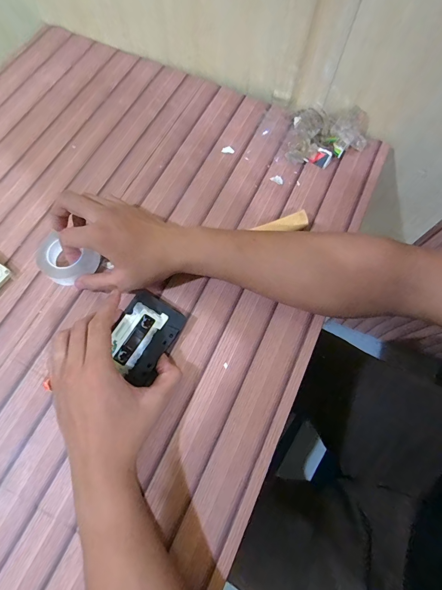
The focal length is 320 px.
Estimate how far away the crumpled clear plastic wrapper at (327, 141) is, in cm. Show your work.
Opposite edges: (287, 143), (367, 143)
True span: about 10.8 cm
Span in pixels = 367 - 287 = 80 px
Depth = focal length * true span / span in pixels = 320 * 10.8 / 80 = 43.2 cm
